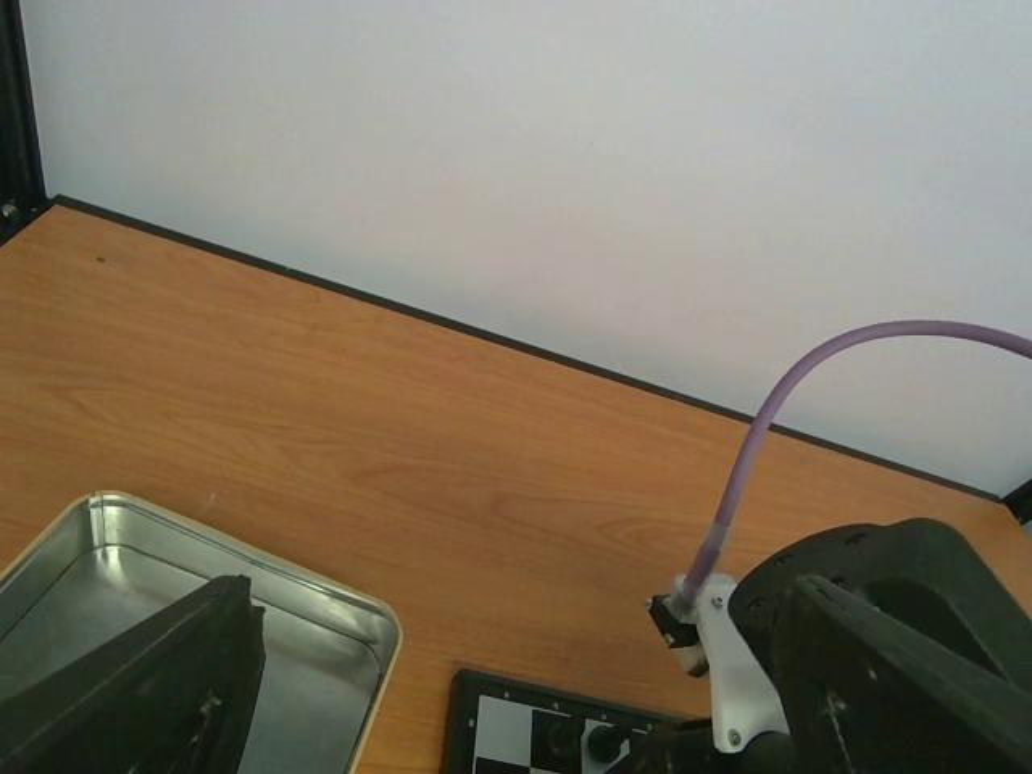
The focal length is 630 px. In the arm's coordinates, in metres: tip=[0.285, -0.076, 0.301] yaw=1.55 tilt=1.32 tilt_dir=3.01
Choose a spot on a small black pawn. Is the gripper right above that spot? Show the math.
Small black pawn: pixel (607, 740)
Going straight down, the gripper lands: below the picture
Offset right in the picture ≈ 0.161 m
Offset up in the picture ≈ 0.096 m
Picture right, in the arm's axes = (cos(yaw), sin(yaw)) = (cos(1.55), sin(1.55)) = (0.021, 1.000)
Picture up, in the arm's axes = (-sin(yaw), cos(yaw)) = (-1.000, 0.021)
Move = offset right · picture right + offset up · picture up = 0.161 · (0.021, 1.000) + 0.096 · (-1.000, 0.021) = (-0.093, 0.163) m
Target = tip + move = (0.285, -0.076) + (-0.093, 0.163) = (0.192, 0.087) m
Length of the move = √((-0.093)² + 0.163²) = 0.188 m
Lined up (within 0.02 m)? 0.188 ≥ 0.02, so no
